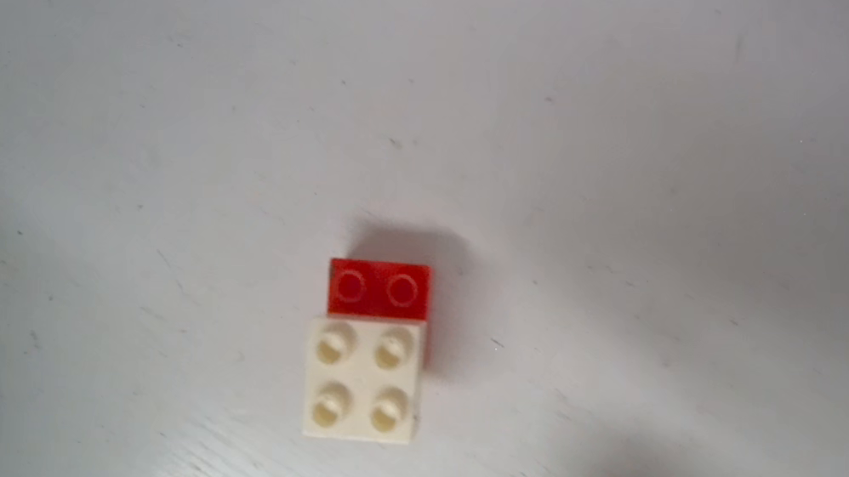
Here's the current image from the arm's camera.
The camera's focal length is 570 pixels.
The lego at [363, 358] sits 16cm from the camera.
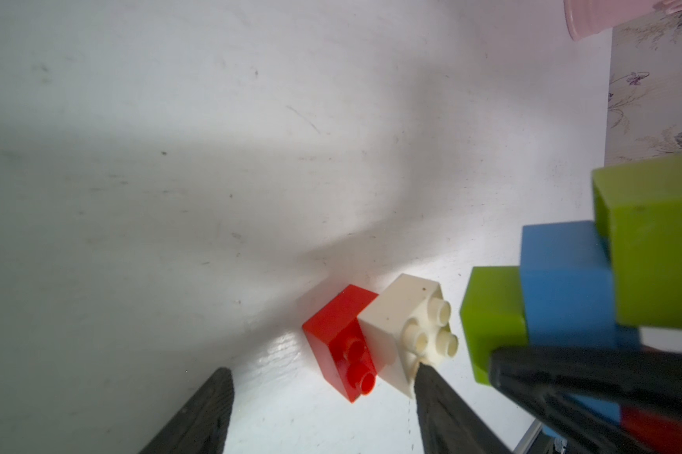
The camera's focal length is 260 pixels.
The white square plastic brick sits 9cm from the camera.
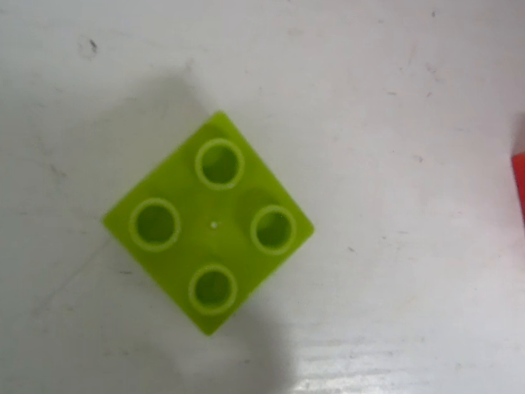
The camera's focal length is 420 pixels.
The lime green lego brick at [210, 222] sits 8cm from the camera.
